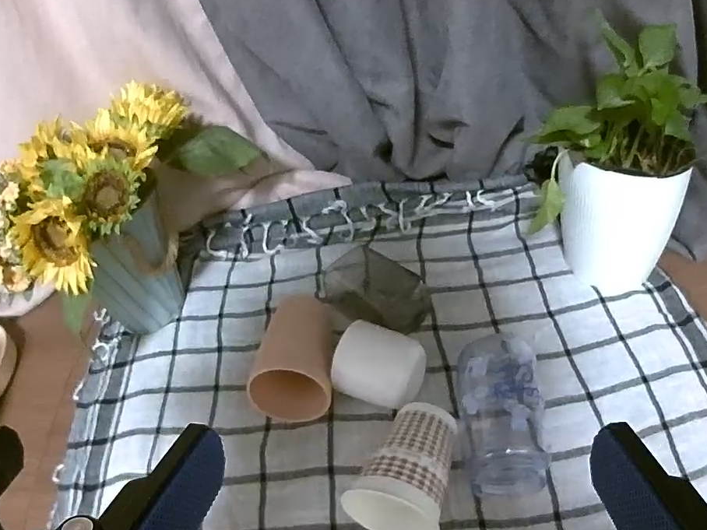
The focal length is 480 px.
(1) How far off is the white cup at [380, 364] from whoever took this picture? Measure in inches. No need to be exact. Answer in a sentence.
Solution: The white cup at [380, 364] lies at roughly 16in from the camera.
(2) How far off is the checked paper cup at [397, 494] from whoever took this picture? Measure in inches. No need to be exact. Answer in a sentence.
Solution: The checked paper cup at [397, 494] lies at roughly 12in from the camera.
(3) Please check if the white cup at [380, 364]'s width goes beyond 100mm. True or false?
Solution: False.
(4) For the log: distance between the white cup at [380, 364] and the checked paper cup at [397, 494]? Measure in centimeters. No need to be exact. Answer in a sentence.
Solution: The distance separating the white cup at [380, 364] and the checked paper cup at [397, 494] is roughly 12cm.
